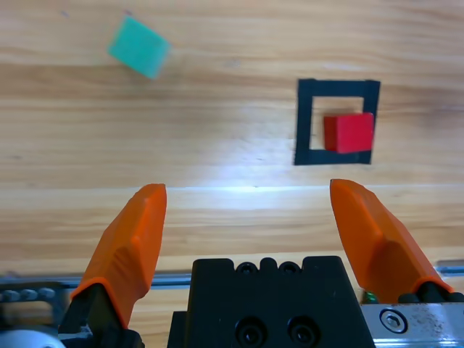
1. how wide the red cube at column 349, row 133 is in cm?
Somewhere near 5.2cm.
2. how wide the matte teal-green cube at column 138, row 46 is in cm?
Somewhere near 5.0cm.
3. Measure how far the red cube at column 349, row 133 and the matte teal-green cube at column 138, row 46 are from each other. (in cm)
I get 23.5cm.
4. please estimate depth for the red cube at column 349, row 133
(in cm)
About 30.9cm from the camera.
